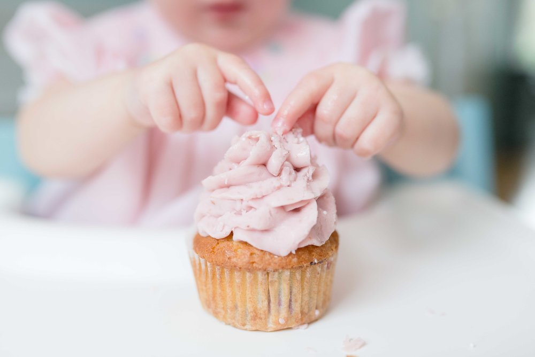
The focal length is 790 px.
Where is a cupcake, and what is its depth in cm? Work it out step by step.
Position in the image: (266, 235)
Endpoints: (261, 330), (270, 134)
Apparent size = √((270 - 261)² + (330 - 134)²) = 196 px
Physical size ≈ 8.8 cm
Depth = focal length · physical size / apparent size = 790 · 8.8 / 196 = 35.5 cm
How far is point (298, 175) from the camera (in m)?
0.353
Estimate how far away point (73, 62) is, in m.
0.508
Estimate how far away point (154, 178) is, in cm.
50.5
